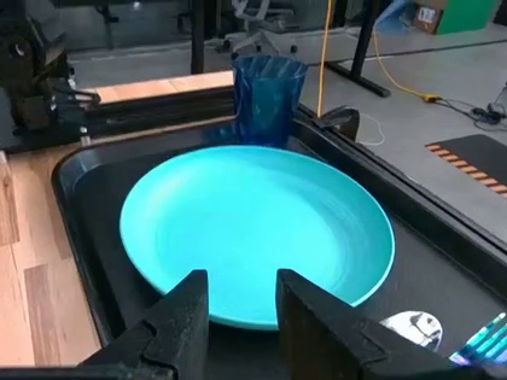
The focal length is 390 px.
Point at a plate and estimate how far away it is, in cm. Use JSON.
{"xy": [242, 211], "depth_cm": 42.6}
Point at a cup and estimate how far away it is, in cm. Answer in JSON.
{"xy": [268, 74], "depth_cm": 48.6}
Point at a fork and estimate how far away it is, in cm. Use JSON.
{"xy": [494, 344], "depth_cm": 29.7}
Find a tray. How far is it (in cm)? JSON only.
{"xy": [456, 279], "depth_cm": 36.6}
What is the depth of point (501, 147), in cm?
247.6
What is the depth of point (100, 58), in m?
3.474
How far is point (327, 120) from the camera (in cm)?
56.7
